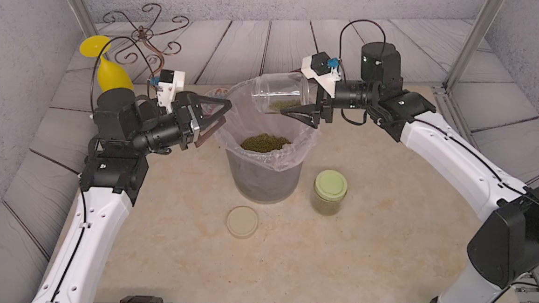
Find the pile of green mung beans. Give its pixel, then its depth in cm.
(264, 142), 99.8 cm
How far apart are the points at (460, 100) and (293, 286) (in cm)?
87.4
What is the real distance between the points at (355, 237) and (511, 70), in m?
0.630
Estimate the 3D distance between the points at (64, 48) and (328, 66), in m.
0.750
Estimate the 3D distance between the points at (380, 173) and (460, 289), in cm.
43.1
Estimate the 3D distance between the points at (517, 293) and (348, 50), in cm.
77.9
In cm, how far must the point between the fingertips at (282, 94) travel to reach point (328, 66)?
13.6
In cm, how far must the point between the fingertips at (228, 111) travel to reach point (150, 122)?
14.3
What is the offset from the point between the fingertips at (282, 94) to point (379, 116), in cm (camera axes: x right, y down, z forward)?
16.1, 4.2, -11.7
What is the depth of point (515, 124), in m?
0.964
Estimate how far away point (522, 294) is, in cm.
81.7
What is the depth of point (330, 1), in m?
1.039
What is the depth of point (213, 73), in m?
1.250
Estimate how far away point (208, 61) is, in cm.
120.0
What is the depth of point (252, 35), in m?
1.125
